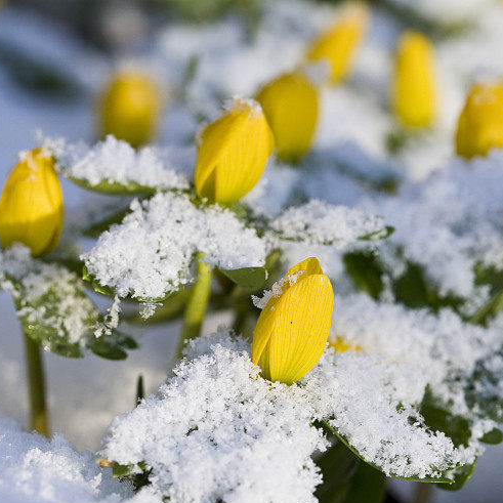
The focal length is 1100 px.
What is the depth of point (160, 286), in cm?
16.2
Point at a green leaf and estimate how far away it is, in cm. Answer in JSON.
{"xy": [375, 466], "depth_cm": 15.7}
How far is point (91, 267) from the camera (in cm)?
16.3
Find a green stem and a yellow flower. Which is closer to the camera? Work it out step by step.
Green stem: pixel (36, 387), depth ≈ 18.7 cm
Yellow flower: pixel (294, 324), depth ≈ 15.7 cm
Comparison: 15.7 < 18.7
Closer to the camera: yellow flower
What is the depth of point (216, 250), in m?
0.167
